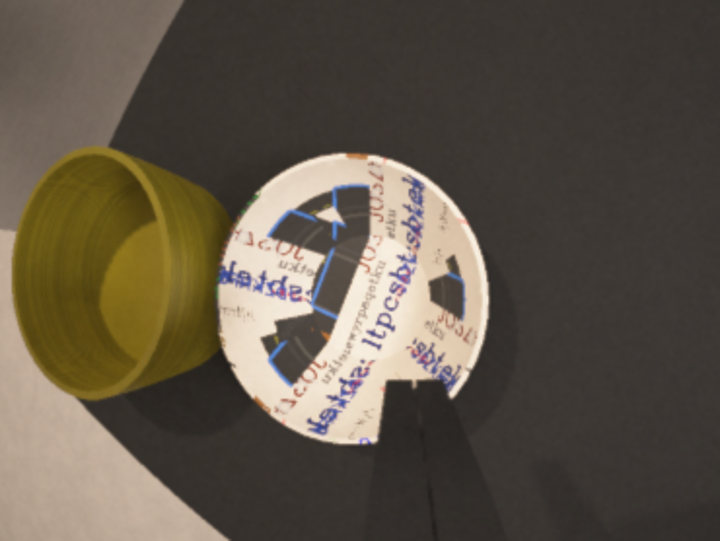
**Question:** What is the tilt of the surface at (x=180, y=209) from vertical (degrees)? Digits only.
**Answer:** 3

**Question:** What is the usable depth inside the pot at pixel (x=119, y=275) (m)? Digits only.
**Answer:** 0.071

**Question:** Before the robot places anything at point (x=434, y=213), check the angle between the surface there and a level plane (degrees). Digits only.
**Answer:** 57

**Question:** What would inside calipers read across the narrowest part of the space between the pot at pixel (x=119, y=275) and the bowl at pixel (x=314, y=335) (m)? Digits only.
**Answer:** 0.008

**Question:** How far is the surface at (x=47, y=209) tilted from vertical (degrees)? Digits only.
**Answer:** 3

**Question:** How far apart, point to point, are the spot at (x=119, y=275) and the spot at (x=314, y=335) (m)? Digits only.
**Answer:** 0.156

